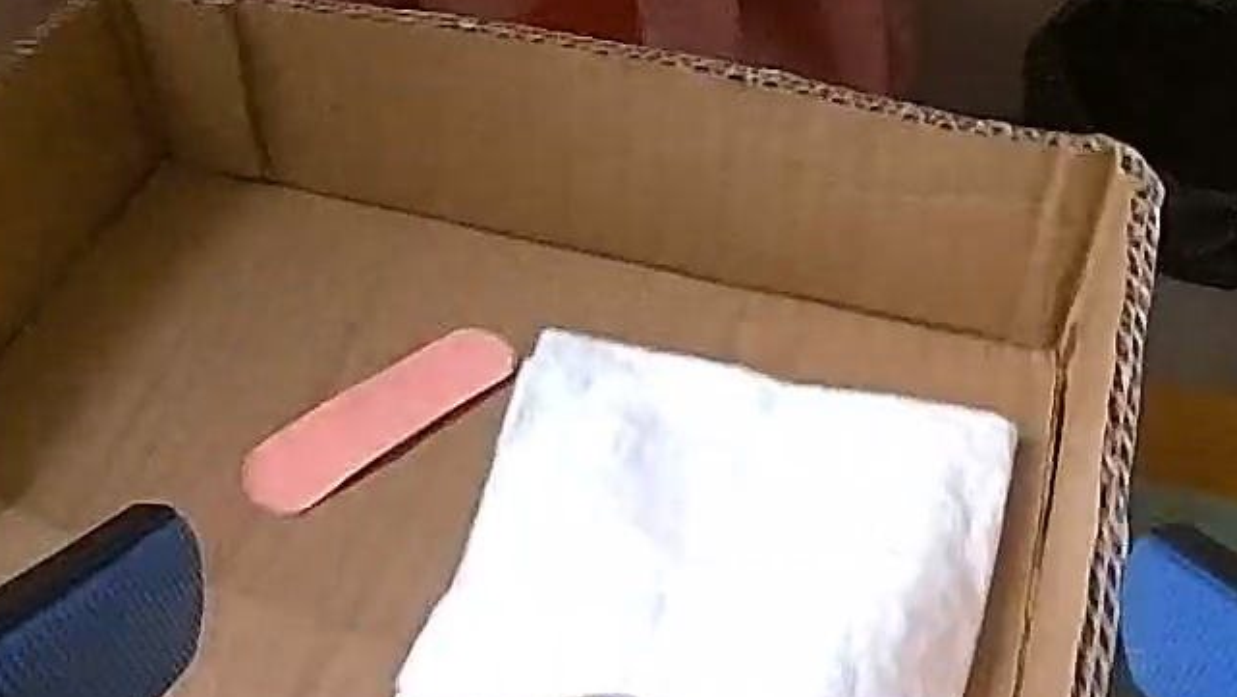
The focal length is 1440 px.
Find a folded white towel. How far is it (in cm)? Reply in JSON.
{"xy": [718, 562], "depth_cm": 27.2}
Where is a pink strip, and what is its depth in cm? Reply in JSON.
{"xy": [381, 446], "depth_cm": 30.3}
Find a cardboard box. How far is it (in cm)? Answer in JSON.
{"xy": [1104, 340], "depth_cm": 26.2}
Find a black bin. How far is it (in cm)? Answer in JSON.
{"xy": [1210, 138], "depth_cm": 98.7}
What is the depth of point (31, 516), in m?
0.285
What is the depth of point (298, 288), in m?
0.338
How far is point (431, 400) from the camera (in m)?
0.312
